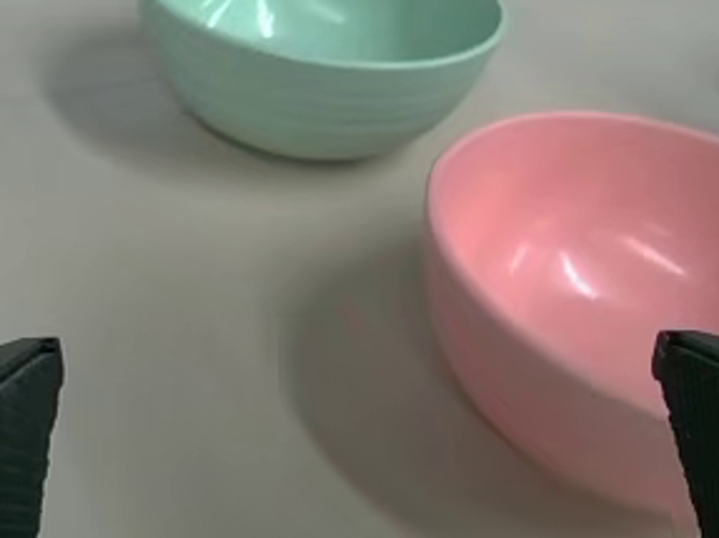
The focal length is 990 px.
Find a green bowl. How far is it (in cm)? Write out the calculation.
Pixel: (362, 66)
Endpoints: (138, 3), (480, 71)
Size in the image = √((480 − 138)² + (71 − 3)²) = 349 px
True size ≈ 11.0 cm
Distance from the camera = focal length × true size ÷ size in the image = 990 × 11.0 ÷ 349 = 31.2 cm
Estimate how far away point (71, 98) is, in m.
0.362
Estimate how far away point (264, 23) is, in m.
0.390
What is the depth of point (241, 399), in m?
0.253
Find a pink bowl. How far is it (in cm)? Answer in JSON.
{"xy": [584, 233], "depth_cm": 29.4}
